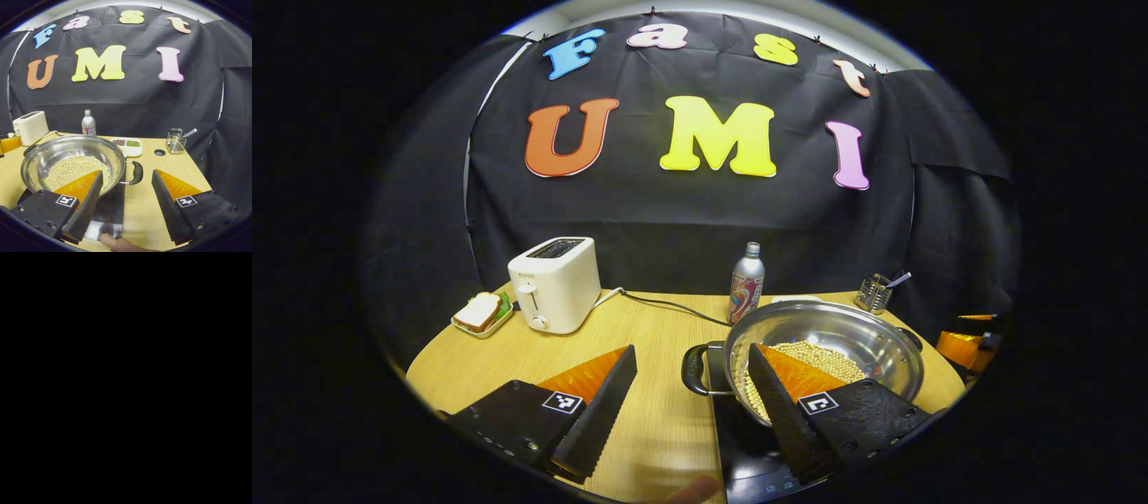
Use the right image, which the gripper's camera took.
distance from the spot at [675, 259] to the drink bottle located at [747, 283] (inches) ... 12.2
distance from the steel pot located at [846, 336] to the white toaster located at [554, 283] (inches) ... 19.2
distance from the wooden table located at [644, 336] to the spot at [828, 186] (inches) ... 28.2
distance from the spot at [803, 400] to the spot at [659, 395] (inches) ... 10.3
distance from the spot at [795, 228] to the spot at [577, 345] (inches) ... 26.5
range to the steel pot located at [846, 336] (inches) ... 11.0
depth of the drink bottle located at [747, 283] (inches) ... 16.0
